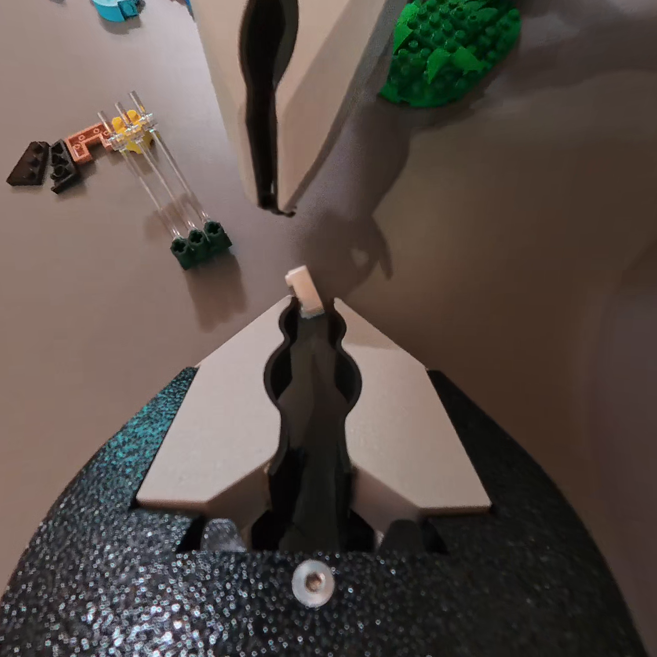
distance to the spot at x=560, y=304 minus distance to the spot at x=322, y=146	6 cm.
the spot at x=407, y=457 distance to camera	7 cm.
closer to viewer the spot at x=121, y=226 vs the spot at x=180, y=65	The spot at x=121, y=226.
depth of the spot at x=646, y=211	17 cm.
